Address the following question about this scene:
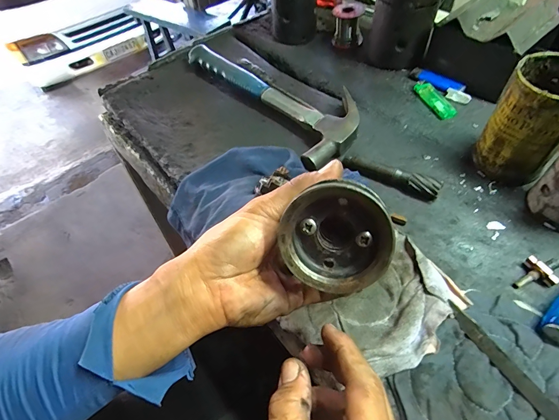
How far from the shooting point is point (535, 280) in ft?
1.005

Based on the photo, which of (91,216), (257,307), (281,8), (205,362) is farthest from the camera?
(91,216)

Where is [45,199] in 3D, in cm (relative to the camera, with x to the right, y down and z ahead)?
(-142.2, -6.6, 199.8)

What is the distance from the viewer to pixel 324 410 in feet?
0.766

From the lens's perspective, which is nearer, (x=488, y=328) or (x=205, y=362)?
(x=488, y=328)

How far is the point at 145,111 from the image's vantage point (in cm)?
53.0

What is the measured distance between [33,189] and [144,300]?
7.735 feet

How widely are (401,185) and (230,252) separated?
0.247 metres

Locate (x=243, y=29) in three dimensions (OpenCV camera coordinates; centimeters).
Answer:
(-7.4, -36.4, 66.5)

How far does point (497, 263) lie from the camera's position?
0.326 m

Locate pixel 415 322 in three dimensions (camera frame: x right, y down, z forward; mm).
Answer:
(117, 97, 283)

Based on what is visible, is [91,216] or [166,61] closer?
[166,61]

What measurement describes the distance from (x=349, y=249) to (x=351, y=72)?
413 mm

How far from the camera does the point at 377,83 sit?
52.1cm

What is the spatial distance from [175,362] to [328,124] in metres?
0.329

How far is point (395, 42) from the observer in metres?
0.495

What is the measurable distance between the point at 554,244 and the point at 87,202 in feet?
5.791

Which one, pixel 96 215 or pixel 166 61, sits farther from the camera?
pixel 96 215

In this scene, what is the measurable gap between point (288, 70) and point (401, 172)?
327 millimetres

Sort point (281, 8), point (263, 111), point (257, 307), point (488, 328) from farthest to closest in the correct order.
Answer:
point (281, 8) > point (263, 111) > point (488, 328) > point (257, 307)

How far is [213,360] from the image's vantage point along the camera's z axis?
1.497 ft

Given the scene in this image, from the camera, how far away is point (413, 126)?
1.477 feet

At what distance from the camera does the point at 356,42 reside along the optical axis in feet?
1.909
